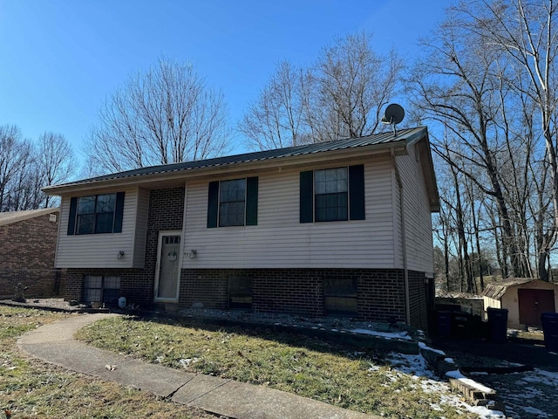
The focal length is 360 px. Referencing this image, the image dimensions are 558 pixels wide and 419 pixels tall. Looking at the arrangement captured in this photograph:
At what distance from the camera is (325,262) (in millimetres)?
8539

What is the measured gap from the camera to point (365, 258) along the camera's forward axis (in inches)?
321

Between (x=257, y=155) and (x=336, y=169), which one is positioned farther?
(x=257, y=155)

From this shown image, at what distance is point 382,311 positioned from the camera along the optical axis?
824cm

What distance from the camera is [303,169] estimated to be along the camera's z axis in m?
9.22

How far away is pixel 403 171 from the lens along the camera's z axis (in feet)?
30.5

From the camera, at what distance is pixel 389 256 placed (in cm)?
797

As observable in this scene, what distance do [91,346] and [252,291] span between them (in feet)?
14.1

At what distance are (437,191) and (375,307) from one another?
822 cm

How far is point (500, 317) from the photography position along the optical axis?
437 inches

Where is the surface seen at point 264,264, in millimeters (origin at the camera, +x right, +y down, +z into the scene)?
(-369, 1399, 9258)

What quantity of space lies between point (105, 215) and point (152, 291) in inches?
120

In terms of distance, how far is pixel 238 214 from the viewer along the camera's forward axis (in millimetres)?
9945

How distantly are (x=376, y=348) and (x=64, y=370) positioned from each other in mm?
5122

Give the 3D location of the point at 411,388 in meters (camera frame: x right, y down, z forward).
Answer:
(1.76, 2.37, 4.80)

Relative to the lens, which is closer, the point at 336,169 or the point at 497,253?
the point at 336,169

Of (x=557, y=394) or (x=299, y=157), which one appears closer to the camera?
(x=557, y=394)

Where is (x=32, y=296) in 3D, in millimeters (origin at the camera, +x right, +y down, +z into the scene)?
(-11793, 4154, 17266)

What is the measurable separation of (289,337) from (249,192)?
13.5 feet

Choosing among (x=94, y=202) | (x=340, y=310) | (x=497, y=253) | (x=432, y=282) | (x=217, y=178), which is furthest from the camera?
(x=497, y=253)

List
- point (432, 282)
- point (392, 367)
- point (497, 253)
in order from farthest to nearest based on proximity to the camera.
point (497, 253) → point (432, 282) → point (392, 367)

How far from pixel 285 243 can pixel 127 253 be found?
5.36m

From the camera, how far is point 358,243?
8297mm
